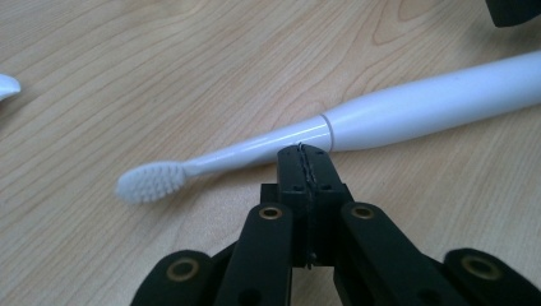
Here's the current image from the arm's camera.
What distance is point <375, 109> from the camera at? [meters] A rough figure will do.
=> 0.12 m
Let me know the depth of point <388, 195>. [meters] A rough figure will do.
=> 0.12 m
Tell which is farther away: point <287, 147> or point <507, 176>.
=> Point <507, 176>
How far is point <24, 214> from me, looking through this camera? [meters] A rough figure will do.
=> 0.11 m
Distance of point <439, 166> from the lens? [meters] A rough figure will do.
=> 0.13 m
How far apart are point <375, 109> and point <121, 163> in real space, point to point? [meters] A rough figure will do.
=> 0.11 m
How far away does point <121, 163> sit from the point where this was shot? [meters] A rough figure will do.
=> 0.12 m
